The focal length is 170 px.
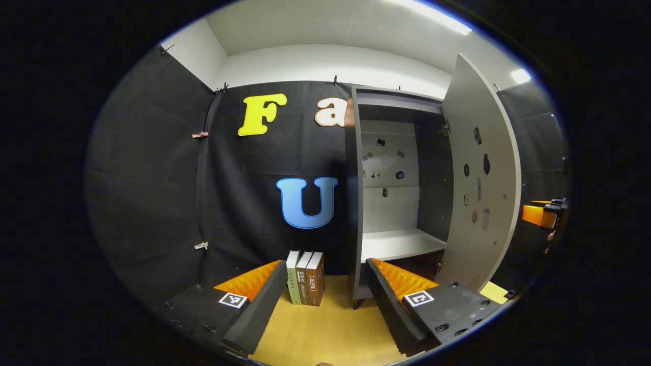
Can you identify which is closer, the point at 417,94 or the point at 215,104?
the point at 417,94

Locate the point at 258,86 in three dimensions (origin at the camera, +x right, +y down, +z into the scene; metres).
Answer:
(-0.420, -0.714, 0.792)

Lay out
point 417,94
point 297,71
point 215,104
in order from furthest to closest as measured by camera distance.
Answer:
1. point 297,71
2. point 215,104
3. point 417,94

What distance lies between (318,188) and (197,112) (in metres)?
0.856

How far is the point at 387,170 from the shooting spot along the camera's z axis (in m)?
0.752

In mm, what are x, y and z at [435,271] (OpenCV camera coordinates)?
(459, 407, 465)

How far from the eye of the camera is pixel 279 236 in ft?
2.748

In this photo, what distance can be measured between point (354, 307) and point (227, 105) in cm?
136.0

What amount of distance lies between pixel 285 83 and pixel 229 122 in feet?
1.468

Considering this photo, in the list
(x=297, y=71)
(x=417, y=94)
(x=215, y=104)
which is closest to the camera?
(x=417, y=94)

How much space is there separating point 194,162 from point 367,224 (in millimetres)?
959

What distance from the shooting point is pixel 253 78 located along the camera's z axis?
0.812 m

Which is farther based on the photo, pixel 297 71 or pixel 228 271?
pixel 297 71

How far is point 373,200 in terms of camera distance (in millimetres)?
739

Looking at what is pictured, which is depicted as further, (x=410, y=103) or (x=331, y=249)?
(x=331, y=249)

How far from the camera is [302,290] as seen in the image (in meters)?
0.517

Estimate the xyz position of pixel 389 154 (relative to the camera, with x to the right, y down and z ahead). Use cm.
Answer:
(32.2, -17.3, 75.1)

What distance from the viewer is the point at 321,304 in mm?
539

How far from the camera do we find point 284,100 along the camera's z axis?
0.822 meters

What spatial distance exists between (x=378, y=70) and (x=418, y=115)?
0.718 metres

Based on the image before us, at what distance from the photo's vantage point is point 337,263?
86.4cm

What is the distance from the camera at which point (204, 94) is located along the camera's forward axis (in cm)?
60.3

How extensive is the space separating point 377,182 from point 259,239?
2.351ft
